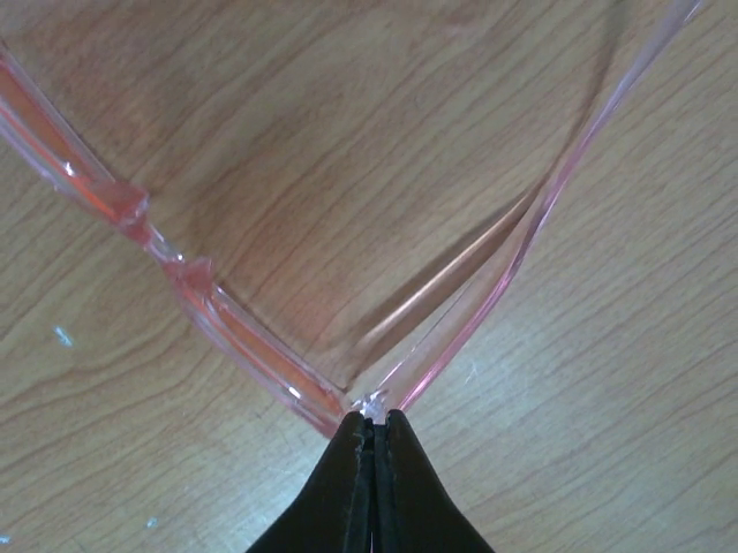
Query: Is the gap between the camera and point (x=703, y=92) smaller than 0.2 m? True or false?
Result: true
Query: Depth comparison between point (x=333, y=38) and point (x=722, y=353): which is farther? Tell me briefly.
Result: point (x=722, y=353)
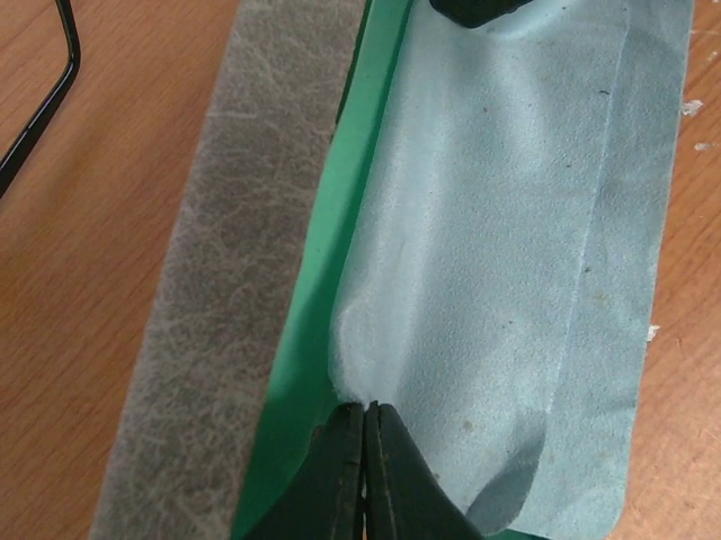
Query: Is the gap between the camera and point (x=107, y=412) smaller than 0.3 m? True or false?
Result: true
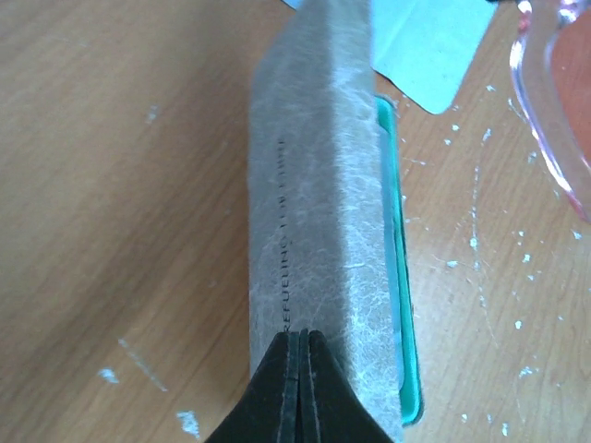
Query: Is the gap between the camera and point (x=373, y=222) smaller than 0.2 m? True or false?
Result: true
